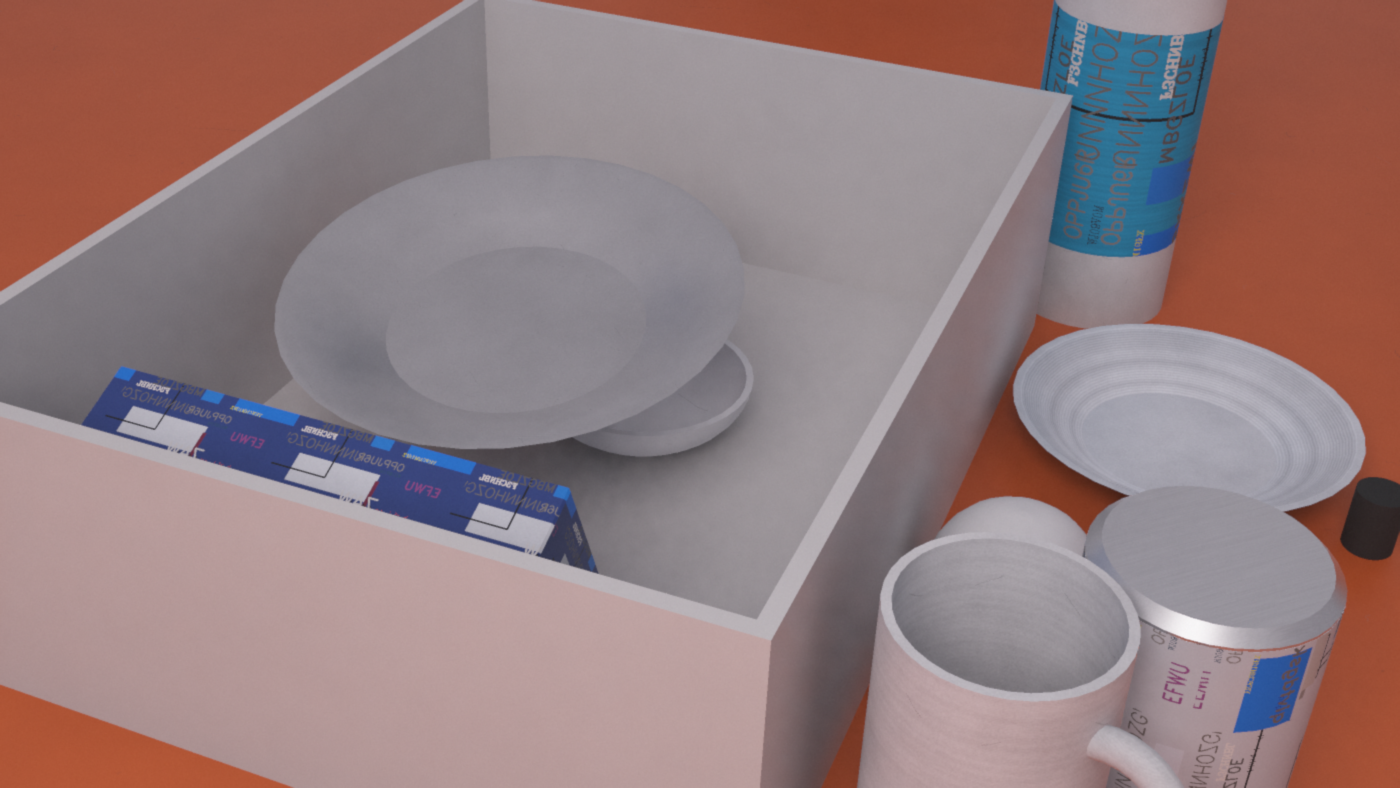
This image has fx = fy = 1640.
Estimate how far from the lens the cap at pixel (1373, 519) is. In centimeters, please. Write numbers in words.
Sixty-five centimetres
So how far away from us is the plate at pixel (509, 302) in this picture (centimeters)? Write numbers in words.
Sixty-six centimetres
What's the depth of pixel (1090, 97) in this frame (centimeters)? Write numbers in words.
Seventy-four centimetres
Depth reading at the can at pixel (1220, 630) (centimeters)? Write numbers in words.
Forty-five centimetres
